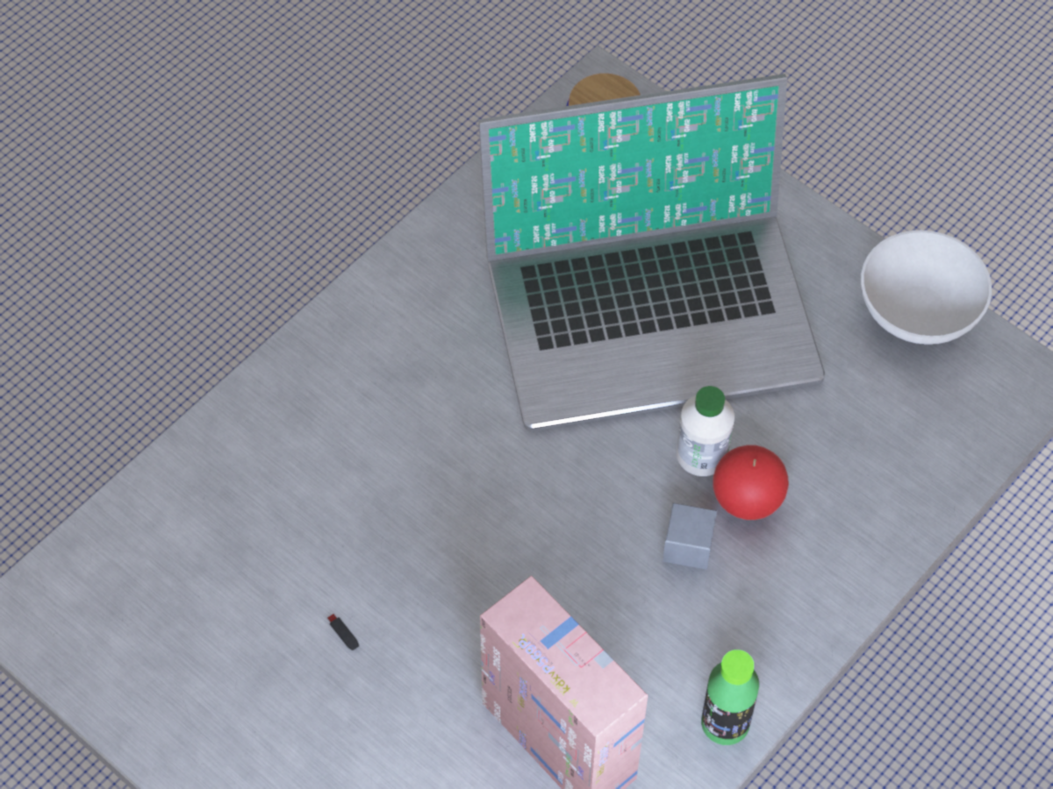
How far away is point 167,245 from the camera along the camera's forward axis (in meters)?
3.61

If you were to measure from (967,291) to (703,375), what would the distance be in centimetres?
31.3

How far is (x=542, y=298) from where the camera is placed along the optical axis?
7.939ft

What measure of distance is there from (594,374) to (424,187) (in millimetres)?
1363

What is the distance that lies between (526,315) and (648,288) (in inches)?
5.46

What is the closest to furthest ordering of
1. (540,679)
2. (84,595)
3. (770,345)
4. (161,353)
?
(540,679) → (84,595) → (770,345) → (161,353)

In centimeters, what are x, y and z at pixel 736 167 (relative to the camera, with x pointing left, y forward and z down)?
(-23.0, 241.1, -24.8)

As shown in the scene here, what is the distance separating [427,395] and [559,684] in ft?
1.61

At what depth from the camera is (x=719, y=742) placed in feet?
7.08

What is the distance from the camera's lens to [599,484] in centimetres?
231.3

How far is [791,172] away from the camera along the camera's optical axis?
3.69 metres

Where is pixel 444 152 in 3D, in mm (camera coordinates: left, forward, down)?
(138, 3708, -406)

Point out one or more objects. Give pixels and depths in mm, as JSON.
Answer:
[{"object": "plug", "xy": [343, 632], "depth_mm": 2216}]

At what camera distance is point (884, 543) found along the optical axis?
2280 mm

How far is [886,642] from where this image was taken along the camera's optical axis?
324.6 cm

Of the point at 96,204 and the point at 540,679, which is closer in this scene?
the point at 540,679

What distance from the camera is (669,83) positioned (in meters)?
3.79

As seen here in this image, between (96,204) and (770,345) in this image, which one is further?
(96,204)
